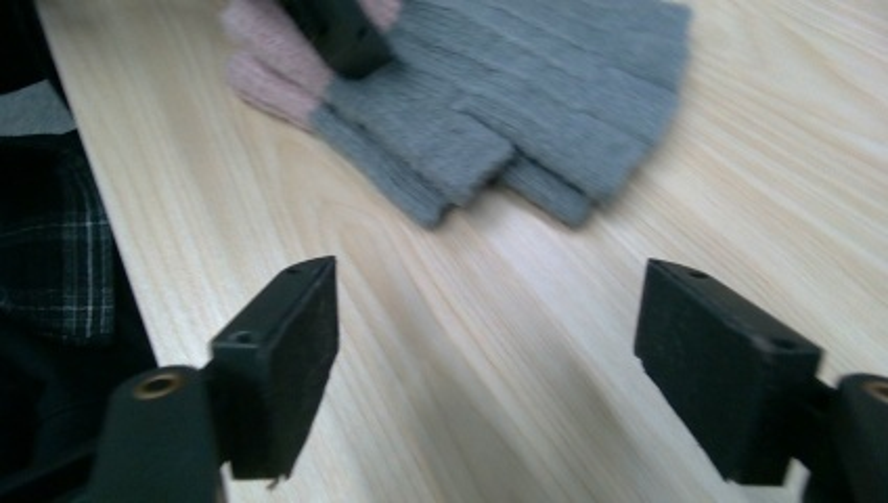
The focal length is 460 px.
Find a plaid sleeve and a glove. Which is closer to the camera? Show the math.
Plaid sleeve: at (57, 242), depth ~ 26.1 cm
Glove: at (547, 103), depth ~ 15.9 cm
Compare the depths: 15.9 < 26.1
Answer: glove
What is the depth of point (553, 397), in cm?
12.3
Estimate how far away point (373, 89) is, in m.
0.162
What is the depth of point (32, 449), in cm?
21.7
